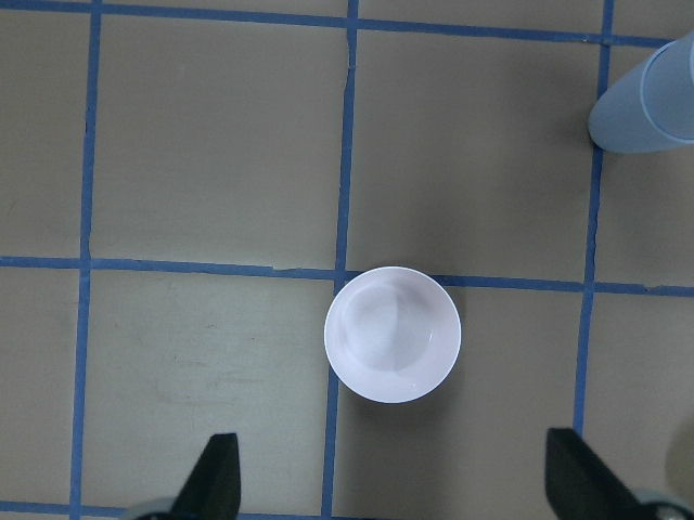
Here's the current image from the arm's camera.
Q1. Estimate the camera's range to the point at [22, 38].
A1. About 0.468 m.

Q2. Estimate, in the real 3D scene, the distance from the point at [86, 57] to the pale pink bowl located at [393, 335].
A2. Roughly 0.389 m in a straight line.

Q3. At what distance from the camera does the pale pink bowl located at [393, 335] appear?
A3. 0.481 m or so.

Q4. Report the depth value at the point at [202, 138].
A4. Depth: 0.474 m.

Q5. Checking: how far is the point at [114, 182] from my camera right now?
A5. 0.474 m from the camera.

Q6. Work out how far the point at [135, 252] is from the camera's viewpoint.
A6. The point at [135, 252] sits about 0.476 m away.

